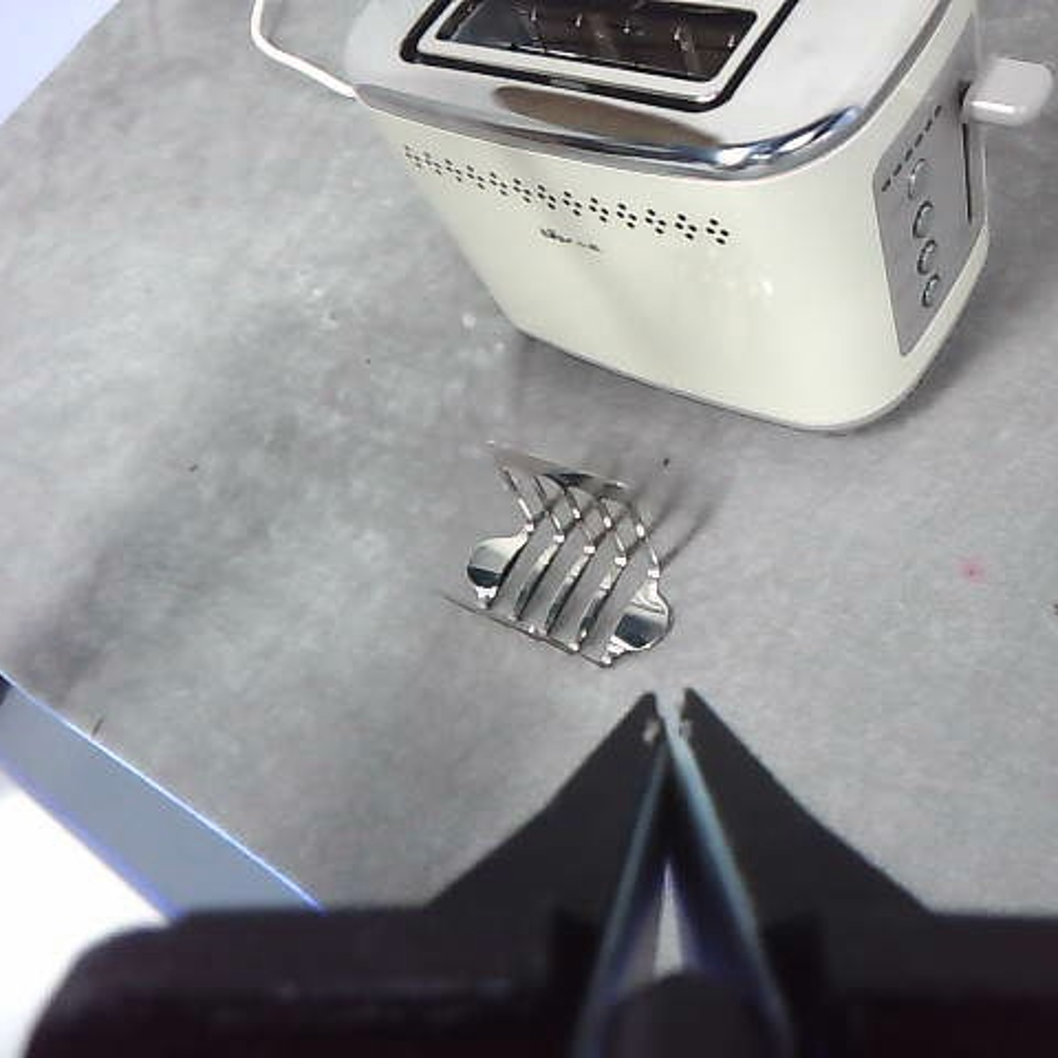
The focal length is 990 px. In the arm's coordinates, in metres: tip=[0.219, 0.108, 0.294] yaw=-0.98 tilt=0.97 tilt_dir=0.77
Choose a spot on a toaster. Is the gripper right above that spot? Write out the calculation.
Toaster: at (713, 199)
Where the gripper would land: (862, 1031)
Error right in the picture ≈ -0.012 m
Error up in the picture ≈ 0.238 m
Picture right, in the arm's axes = (cos(yaw), sin(yaw)) = (cos(-0.98), sin(-0.98)) = (0.557, -0.830)
Picture up, in the arm's axes = (-sin(yaw), cos(yaw)) = (0.830, 0.557)
Move = error right × picture right + error up × picture up = -0.012 × (0.557, -0.830) + 0.238 × (0.830, 0.557) = (0.191, 0.143) m
Goal = tip + move = (0.219, 0.108) + (0.191, 0.143) = (0.410, 0.251) m
Length of the move = √(0.191² + 0.143²) = 0.239 m
Lined up (within 0.02 m)? 0.239 ≥ 0.02, so no
